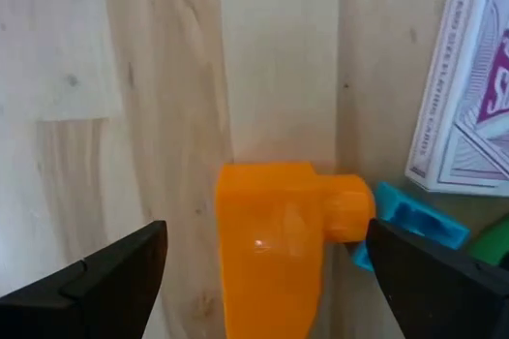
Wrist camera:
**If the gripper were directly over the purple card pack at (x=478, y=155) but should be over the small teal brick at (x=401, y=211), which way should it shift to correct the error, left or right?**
left

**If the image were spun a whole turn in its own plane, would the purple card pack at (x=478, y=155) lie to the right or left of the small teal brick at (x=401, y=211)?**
right

